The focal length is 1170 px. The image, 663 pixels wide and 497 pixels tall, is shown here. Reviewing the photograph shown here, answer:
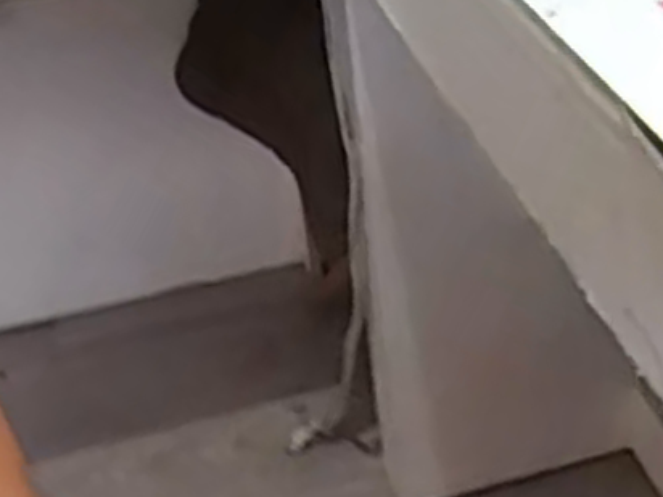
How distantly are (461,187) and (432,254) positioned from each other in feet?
0.367

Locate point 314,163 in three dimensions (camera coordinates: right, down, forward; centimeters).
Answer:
(-1.9, -9.8, 133.0)

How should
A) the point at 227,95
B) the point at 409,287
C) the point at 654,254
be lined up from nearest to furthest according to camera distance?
the point at 654,254, the point at 409,287, the point at 227,95

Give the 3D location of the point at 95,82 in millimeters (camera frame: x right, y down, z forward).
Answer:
(-299, -212, 1493)

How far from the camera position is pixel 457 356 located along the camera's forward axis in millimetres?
1261

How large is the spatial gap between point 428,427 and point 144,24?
58.1cm

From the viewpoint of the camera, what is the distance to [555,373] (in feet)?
3.997

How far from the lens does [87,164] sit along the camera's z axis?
1.574 metres

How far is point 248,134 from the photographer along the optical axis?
1433mm

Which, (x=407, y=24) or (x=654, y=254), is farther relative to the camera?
(x=407, y=24)

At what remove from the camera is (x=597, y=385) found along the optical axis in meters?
1.200

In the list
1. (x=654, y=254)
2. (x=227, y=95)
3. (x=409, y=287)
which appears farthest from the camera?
(x=227, y=95)

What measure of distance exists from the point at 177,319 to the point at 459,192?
666 mm

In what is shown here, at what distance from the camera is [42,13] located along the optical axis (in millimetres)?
1448

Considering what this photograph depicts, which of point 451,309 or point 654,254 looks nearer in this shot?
point 654,254

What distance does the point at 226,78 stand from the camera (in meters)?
1.374

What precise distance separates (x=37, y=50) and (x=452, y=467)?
0.721 metres

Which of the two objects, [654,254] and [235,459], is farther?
[235,459]

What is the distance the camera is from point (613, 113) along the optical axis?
0.445 m

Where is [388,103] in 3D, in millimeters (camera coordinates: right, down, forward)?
(51, -128, 1024)

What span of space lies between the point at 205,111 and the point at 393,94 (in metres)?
0.490

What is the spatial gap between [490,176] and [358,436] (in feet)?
1.494

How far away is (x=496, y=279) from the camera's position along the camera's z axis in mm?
1170
